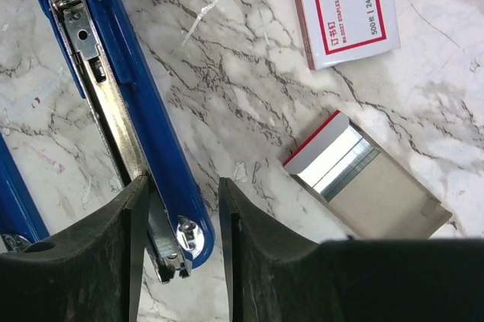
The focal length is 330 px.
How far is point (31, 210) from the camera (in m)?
0.187
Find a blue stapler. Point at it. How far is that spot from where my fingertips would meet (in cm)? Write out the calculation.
Where the fingertips would meet: pixel (185, 184), depth ≈ 14.9 cm
Blue stapler: pixel (83, 7), depth ≈ 13.8 cm
Forward = object depth − fingertip depth = 13.8 − 14.9 = -1.1 cm
Right of the fingertips ≈ -4.3 cm
Down from the fingertips ≈ -7.6 cm
Straight-line distance = √(forward² + right² + down²) = √((-1.1)² + (-4.3)² + (-7.6)²) = 8.8 cm
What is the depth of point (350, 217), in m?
0.177
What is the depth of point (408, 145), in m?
0.167
